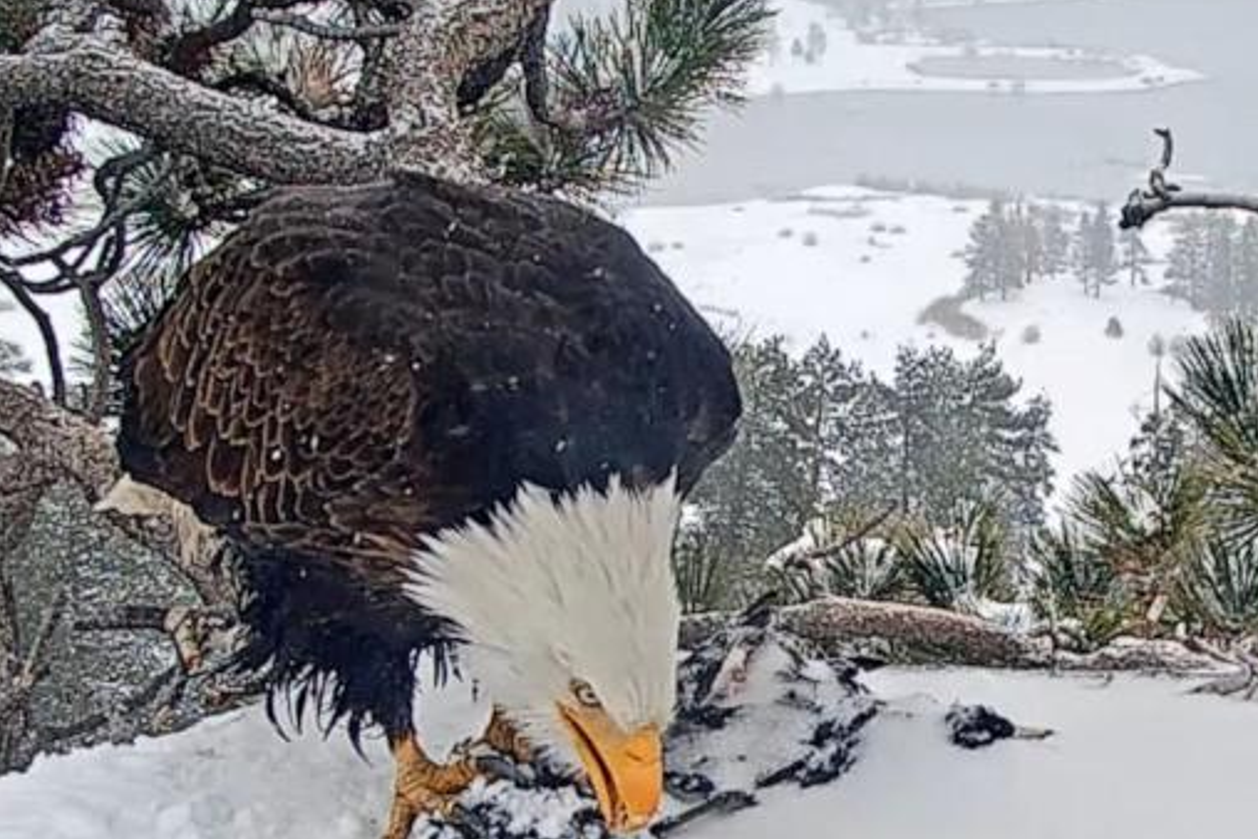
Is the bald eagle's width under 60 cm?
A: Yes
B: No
A
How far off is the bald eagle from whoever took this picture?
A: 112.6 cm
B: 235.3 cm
A
